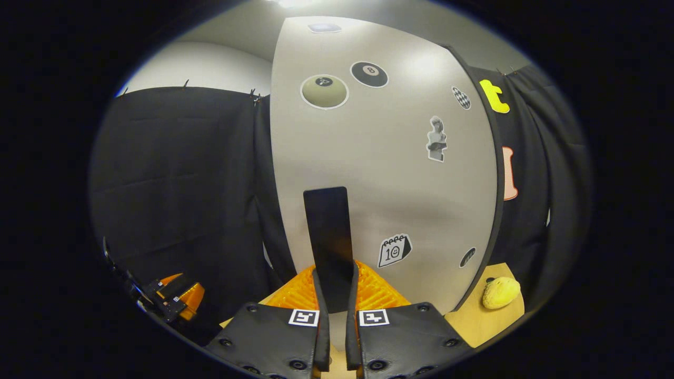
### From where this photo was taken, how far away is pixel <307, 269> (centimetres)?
12 centimetres

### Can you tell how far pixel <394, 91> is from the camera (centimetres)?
15 centimetres

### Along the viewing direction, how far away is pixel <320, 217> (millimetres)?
115 millimetres

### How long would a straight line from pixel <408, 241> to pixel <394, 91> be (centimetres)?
18 centimetres

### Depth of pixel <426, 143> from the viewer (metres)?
0.15 metres

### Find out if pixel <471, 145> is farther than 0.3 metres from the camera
nope

